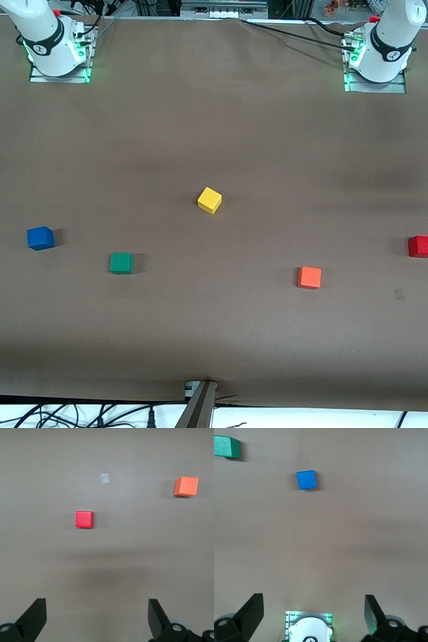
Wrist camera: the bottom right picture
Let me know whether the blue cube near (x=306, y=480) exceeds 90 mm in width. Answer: No
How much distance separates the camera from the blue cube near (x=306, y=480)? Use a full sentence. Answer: Along the camera's viewing axis, the blue cube near (x=306, y=480) is 498 mm out.
